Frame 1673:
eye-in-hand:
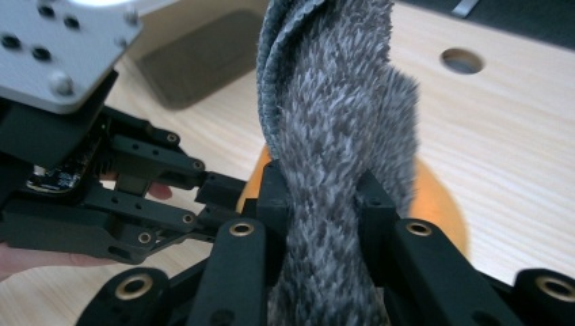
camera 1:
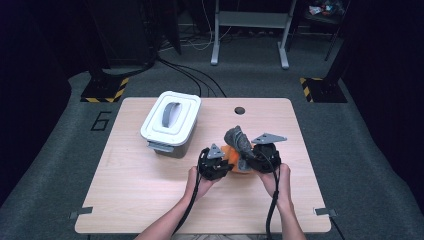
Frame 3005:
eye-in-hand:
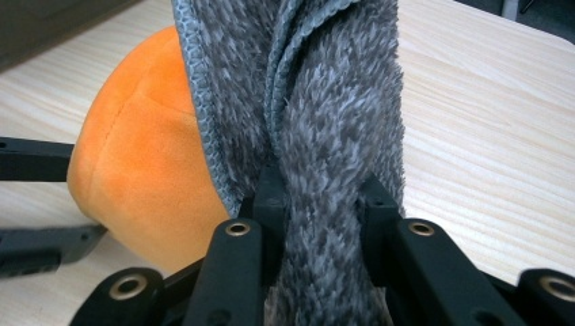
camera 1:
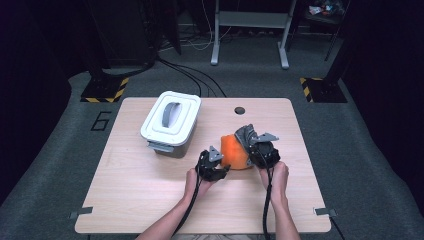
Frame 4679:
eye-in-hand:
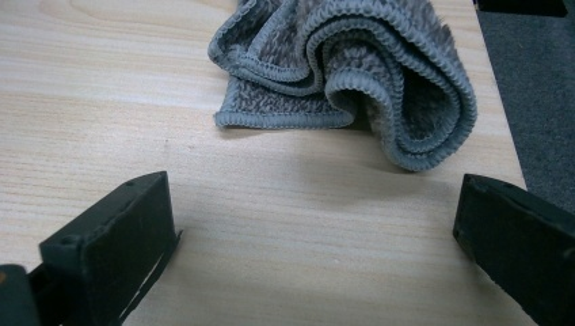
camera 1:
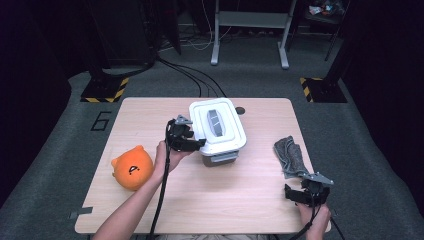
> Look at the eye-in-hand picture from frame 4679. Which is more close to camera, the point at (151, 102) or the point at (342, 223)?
the point at (342, 223)
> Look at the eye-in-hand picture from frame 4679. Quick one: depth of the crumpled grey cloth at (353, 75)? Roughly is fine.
8 cm
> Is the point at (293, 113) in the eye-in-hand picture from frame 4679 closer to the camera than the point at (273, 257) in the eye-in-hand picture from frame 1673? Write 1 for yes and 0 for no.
0
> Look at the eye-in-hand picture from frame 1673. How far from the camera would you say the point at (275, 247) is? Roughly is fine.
8 cm
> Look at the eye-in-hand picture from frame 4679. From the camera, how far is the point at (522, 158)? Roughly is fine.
80 cm
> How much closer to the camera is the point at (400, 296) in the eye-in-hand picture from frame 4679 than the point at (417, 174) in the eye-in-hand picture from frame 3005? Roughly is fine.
14 cm
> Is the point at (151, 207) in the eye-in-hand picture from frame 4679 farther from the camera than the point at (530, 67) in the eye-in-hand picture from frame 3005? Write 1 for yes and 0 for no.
0
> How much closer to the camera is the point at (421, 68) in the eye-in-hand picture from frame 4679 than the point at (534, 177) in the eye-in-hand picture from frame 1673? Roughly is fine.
19 cm
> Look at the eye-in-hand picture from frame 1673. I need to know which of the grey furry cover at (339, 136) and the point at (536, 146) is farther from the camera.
the point at (536, 146)
